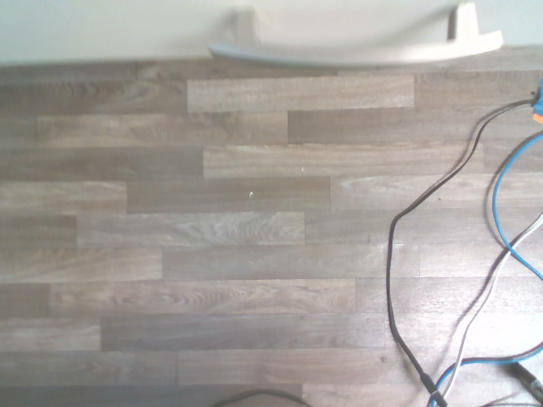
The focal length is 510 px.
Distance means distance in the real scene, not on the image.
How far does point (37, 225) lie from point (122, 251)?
0.17 meters

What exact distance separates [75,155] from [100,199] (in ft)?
0.33

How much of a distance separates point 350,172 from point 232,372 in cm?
45.1

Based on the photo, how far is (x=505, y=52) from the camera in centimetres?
100.8

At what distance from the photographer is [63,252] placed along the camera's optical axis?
101.2cm

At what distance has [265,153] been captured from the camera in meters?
1.01

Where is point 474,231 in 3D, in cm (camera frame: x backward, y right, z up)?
(-99.6, 38.8, -6.4)

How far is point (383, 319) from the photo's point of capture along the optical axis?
0.99m

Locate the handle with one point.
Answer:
(355, 52)

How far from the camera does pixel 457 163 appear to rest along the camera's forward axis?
39.47 inches

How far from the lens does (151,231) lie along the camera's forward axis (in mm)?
1008

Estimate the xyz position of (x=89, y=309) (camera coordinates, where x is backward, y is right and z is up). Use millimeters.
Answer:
(-1007, -356, -215)

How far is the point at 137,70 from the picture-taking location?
3.362 feet

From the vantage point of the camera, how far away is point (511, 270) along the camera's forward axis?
0.99 m

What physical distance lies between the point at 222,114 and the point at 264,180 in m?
0.15
